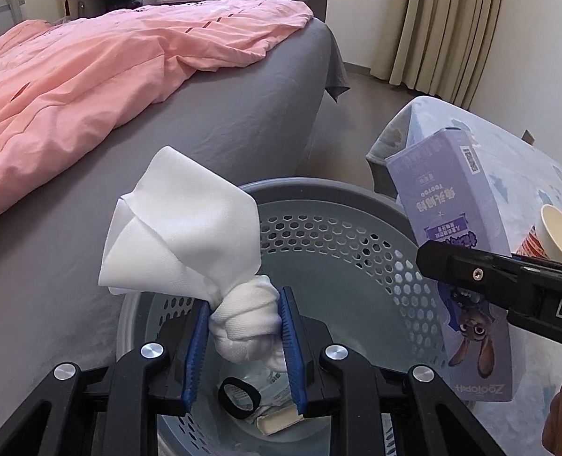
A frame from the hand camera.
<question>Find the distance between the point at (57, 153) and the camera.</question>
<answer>~18.6 centimeters</answer>
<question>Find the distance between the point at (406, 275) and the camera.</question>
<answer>~25.8 centimeters</answer>
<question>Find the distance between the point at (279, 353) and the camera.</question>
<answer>~10.9 centimeters</answer>
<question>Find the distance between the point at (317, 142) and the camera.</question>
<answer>~115.2 centimeters</answer>
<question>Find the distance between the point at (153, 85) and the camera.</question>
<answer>~27.1 centimeters</answer>
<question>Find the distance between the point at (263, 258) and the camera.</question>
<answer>~31.0 centimeters</answer>
